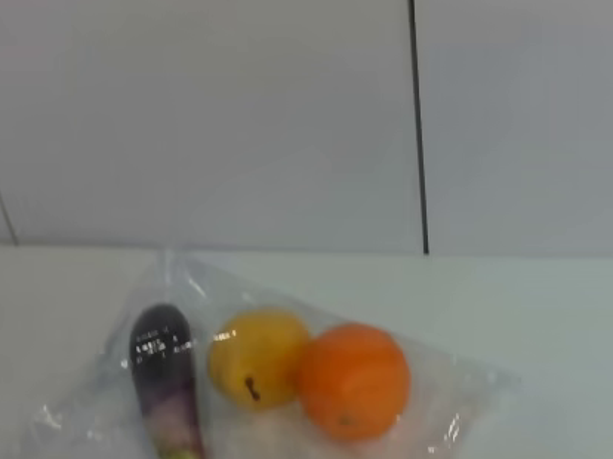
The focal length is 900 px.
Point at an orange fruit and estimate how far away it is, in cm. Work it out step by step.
Position in the image: (353, 381)
Edge pixels: (313, 340), (395, 422)
Apparent span = √((395 - 313)² + (422 - 340)²) = 116 px
Real span ≈ 7.7 cm
Depth = focal length × real span / apparent span = 900 × 7.7 / 116 = 59.7 cm
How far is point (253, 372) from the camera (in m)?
0.61
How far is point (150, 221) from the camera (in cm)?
80.0
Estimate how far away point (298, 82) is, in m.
0.69
